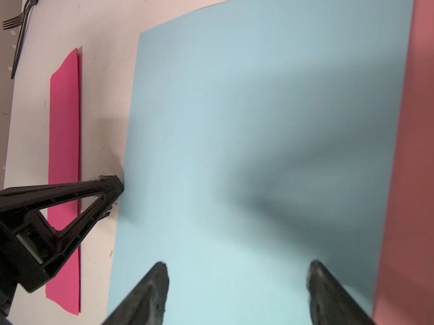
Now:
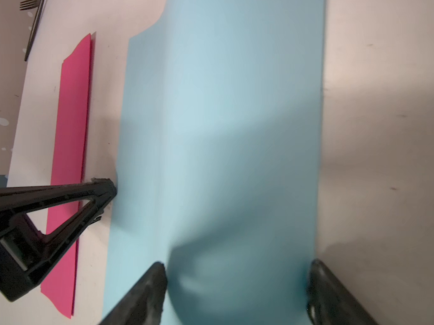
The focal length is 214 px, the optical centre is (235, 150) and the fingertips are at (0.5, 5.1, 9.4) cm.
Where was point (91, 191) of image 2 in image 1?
[99, 188]
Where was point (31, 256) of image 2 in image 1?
[46, 250]
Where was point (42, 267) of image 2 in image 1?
[56, 260]
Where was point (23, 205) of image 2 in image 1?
[35, 202]
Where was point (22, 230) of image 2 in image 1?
[36, 226]
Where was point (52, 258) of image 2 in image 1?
[65, 252]
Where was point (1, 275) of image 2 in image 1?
[19, 268]
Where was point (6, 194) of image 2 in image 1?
[19, 193]
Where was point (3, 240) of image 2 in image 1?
[19, 235]
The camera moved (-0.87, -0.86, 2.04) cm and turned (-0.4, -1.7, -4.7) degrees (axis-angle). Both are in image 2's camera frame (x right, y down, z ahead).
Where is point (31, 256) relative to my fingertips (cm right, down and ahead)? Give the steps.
Match in image 1: (46, 250)
Lens distortion: small
Corrected for the turn = (46, 250) rotated by (0.4, 1.7, 4.7) degrees = (50, 231)
Disparity in y = 231 - 256 = -25 px
Pixels from centre = 231 - 150 = 81 px
Depth = (focal length × move down - pixels from centre × move ahead) / disparity = (214 × (-0.86) - 81 × 2.04) / (-25) = (-184.04 - 165.24) / (-25) = -349.28 / (-25) = 14.0 cm
Right of the camera ≈ -13.4 cm
Down from the camera ≈ 6.5 cm
From the fingertips = (right, down, depth) - fingertips = (-13.4, 6.5, 14.0) - (0.5, 5.1, 9.4) = (-13.9, 1.4, 4.6) cm
Between the fingers? no
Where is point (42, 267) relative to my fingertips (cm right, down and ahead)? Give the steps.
Match in image 1: (56, 260)
Lens distortion: small
Corrected for the turn = (56, 260) rotated by (0.4, 1.7, 4.7) degrees = (59, 241)
Disparity in y = 241 - 267 = -26 px
Pixels from centre = 241 - 150 = 91 px
Depth = (focal length × move down - pixels from centre × move ahead) / disparity = (214 × (-0.86) - 91 × 2.04) / (-26) = (-184.04 - 185.64) / (-26) = -369.68 / (-26) = 14.2 cm
Right of the camera ≈ -12.9 cm
Down from the camera ≈ 7.3 cm
From the fingertips = (right, down, depth) - fingertips = (-12.9, 7.3, 14.2) - (0.5, 5.1, 9.4) = (-13.4, 2.2, 4.8) cm
Between the fingers? no
